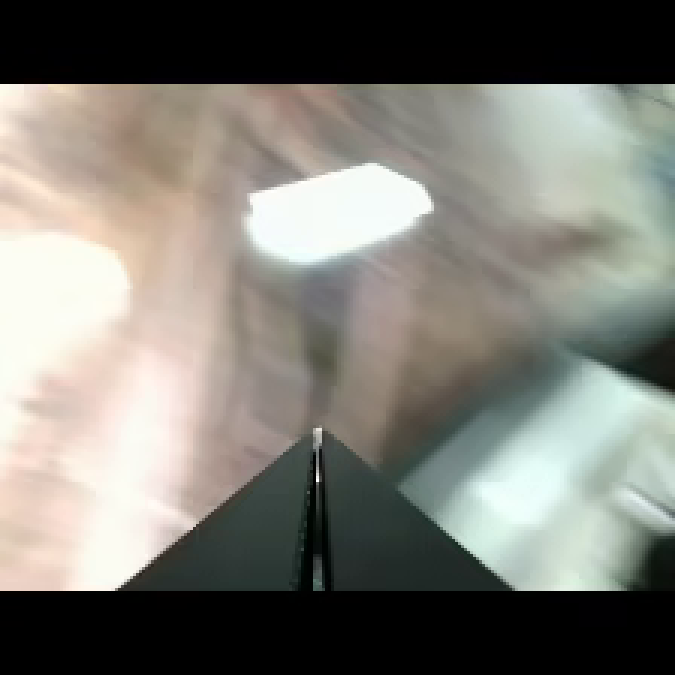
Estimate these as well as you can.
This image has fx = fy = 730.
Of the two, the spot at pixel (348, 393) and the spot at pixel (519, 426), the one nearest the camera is the spot at pixel (348, 393).
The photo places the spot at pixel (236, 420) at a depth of 16.9 inches.
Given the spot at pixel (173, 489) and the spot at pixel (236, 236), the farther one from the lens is the spot at pixel (236, 236).
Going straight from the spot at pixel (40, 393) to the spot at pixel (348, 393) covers 8.8 inches.
